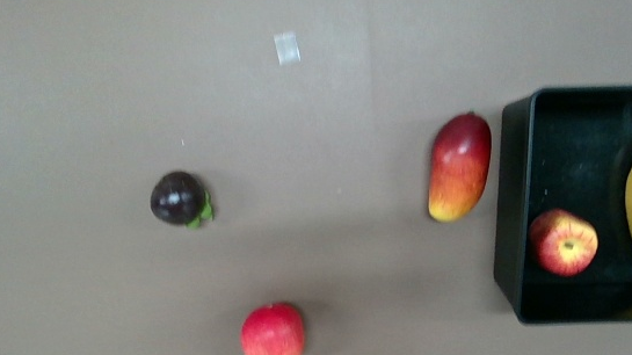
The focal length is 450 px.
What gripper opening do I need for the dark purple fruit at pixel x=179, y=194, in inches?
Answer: approximately 2.1 in
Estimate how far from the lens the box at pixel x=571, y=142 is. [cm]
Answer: approximately 52.7 cm
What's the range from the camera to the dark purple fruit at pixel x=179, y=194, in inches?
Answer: approximately 19.3 in
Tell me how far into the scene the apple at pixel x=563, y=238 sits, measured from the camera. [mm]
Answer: approximately 486 mm
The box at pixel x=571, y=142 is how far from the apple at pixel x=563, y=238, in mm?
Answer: approximately 124 mm
